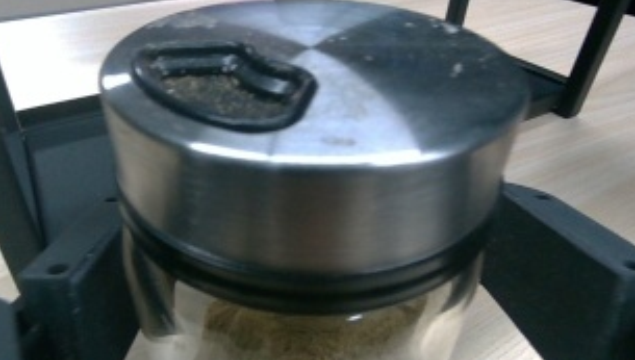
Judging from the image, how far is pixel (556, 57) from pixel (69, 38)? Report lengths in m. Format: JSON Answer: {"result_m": 0.327}
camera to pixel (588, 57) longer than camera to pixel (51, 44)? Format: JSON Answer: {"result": false}
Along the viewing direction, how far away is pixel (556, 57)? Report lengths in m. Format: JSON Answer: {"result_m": 0.310}
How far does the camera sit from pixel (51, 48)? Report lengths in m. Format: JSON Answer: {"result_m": 0.278}
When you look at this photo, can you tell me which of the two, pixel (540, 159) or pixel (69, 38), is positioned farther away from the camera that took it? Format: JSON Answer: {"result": "pixel (69, 38)"}
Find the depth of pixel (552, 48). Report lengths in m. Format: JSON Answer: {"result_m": 0.323}
